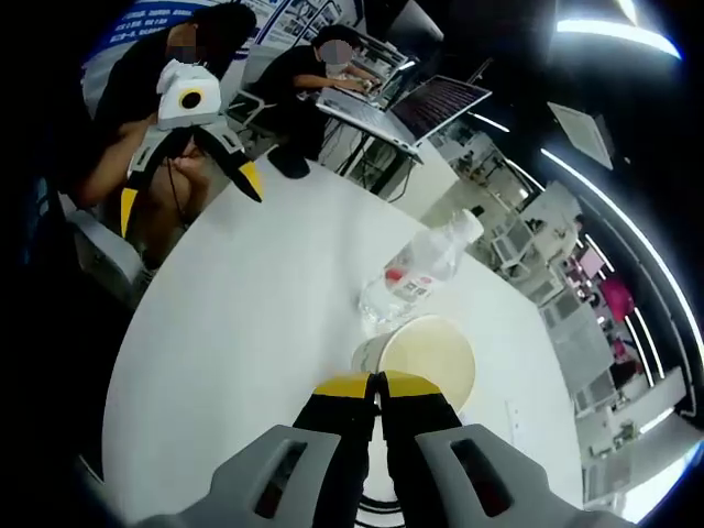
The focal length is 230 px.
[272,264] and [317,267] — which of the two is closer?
[272,264]

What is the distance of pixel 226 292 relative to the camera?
205 mm

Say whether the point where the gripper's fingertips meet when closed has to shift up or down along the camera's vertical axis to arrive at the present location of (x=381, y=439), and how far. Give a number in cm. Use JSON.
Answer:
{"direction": "down", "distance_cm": 12.6}

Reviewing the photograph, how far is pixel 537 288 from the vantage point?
3.13 metres

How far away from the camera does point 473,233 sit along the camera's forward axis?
21.0 cm

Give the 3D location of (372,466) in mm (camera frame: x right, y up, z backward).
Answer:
(-4, -200, -172)

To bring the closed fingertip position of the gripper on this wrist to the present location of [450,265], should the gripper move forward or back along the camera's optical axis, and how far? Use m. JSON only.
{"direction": "forward", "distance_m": 0.099}

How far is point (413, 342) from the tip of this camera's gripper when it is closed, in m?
0.02

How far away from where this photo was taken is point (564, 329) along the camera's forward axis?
97.1 cm

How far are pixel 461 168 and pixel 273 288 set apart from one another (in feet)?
17.88

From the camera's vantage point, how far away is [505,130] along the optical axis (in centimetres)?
387.0

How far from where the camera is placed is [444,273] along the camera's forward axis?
0.752ft

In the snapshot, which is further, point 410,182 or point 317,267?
point 410,182

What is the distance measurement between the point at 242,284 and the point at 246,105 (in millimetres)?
1609

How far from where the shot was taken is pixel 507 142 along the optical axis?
396.3 cm

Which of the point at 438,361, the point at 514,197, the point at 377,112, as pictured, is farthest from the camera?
the point at 514,197

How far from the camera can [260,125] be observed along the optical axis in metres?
1.23

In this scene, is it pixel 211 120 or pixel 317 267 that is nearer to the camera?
pixel 211 120

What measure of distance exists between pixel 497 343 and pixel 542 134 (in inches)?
195.84

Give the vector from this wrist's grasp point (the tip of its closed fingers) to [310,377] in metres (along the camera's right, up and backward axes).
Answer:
(-0.076, -0.053, -0.080)

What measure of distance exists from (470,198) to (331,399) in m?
5.18

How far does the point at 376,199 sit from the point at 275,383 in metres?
0.45

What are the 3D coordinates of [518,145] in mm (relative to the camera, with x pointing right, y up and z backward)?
(3075, 2642, -3849)

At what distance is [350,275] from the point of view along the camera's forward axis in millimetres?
332

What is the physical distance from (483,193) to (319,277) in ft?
16.54

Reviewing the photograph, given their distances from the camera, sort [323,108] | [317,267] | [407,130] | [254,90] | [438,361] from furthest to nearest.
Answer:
[254,90], [407,130], [323,108], [317,267], [438,361]

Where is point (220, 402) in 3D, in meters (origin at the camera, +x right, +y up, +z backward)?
(-0.131, -0.113, -0.140)
